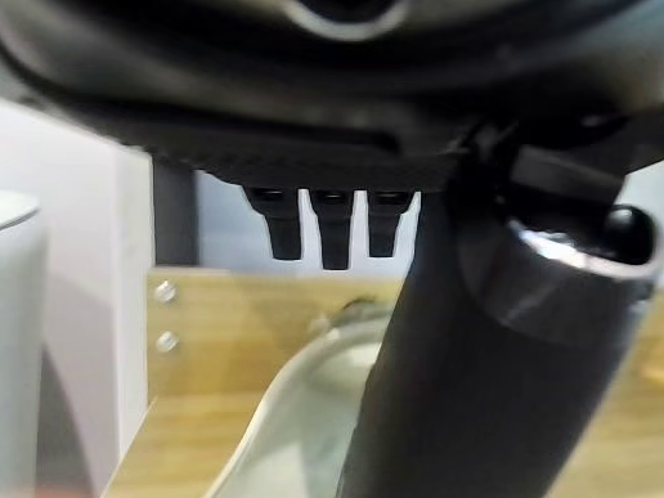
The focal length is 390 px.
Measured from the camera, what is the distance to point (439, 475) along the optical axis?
6.2 centimetres

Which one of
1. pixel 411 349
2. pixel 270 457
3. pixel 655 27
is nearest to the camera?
pixel 655 27

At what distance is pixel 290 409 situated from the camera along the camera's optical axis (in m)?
0.19

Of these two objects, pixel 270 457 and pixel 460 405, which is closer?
pixel 460 405

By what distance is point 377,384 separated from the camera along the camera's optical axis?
0.07 m

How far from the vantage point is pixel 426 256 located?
6.1 cm

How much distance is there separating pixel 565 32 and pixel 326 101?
2.9 centimetres

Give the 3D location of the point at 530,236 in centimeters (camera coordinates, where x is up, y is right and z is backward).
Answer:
(0.2, 2.5, -4.7)

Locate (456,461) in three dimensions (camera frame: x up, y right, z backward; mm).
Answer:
(-34, 20, -59)

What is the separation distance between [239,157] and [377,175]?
24 mm

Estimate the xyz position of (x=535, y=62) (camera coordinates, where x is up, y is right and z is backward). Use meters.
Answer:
(0.022, 0.024, -0.044)

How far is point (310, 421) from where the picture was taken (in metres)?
0.19

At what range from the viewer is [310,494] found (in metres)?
0.16

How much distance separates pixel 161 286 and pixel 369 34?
215 mm

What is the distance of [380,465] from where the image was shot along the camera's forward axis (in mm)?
72

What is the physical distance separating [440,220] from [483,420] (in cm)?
3.0

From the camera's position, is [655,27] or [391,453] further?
[391,453]

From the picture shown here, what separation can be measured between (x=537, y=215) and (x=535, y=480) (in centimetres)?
4.3

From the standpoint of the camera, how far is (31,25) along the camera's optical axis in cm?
4.8

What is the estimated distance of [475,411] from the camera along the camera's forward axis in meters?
0.06

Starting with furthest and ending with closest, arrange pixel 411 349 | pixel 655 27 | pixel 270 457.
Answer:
pixel 270 457
pixel 411 349
pixel 655 27

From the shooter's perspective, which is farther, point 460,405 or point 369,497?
point 369,497

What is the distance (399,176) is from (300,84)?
0.087 ft
